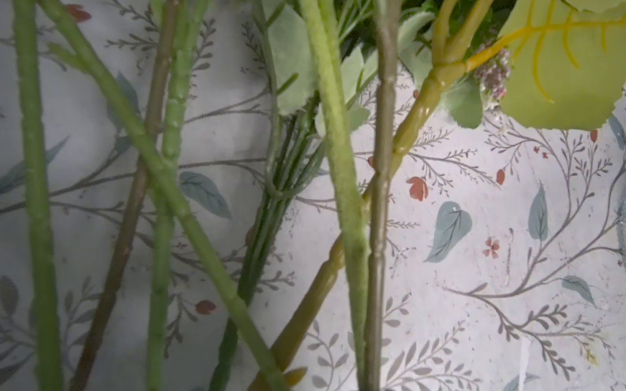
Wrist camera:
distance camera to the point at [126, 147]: 145 mm
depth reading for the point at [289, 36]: 118 mm
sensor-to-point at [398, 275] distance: 156 mm
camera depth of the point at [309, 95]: 124 mm
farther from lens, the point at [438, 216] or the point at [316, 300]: the point at [438, 216]
